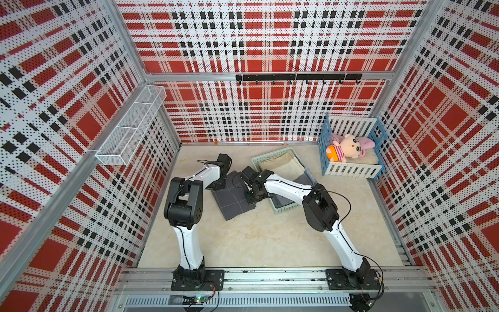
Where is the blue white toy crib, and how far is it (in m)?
(373, 127), 1.114 m
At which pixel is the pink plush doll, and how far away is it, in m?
(343, 147), 0.986 m
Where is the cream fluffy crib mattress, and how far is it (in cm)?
(370, 156), 104.9 cm
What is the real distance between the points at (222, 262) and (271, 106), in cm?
82.2
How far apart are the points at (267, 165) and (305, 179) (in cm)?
21.1
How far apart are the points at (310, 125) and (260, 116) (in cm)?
32.8
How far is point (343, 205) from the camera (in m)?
0.574
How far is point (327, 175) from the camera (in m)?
1.071
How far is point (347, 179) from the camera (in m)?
1.064
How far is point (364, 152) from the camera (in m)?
1.061
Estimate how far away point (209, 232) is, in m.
0.881
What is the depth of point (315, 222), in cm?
57.9
